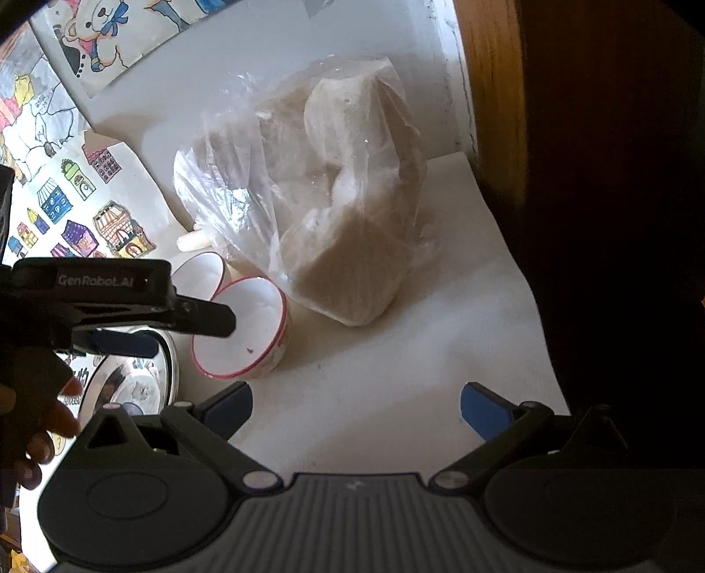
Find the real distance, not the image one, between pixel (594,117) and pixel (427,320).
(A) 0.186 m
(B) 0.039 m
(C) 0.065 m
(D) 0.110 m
A
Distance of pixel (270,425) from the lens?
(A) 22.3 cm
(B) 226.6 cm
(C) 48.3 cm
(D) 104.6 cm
A
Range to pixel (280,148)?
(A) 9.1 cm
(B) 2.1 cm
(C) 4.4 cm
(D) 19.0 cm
D
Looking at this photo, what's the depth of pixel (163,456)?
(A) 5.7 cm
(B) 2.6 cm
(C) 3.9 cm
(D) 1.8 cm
A
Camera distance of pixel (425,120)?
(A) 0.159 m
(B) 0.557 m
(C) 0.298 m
C
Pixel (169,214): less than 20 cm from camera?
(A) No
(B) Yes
A
